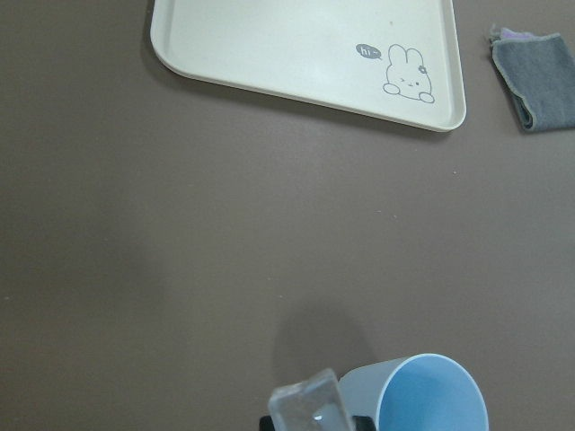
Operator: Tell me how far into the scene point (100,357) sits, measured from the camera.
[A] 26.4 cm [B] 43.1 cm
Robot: [A]
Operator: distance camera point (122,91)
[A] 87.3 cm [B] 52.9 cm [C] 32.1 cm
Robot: [C]
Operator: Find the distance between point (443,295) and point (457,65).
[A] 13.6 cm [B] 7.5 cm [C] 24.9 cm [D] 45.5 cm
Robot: [C]
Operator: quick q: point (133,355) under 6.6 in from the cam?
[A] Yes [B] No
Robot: [B]
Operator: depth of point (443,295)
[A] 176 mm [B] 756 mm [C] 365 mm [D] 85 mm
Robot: [C]
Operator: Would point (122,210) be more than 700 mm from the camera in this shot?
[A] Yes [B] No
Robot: [B]
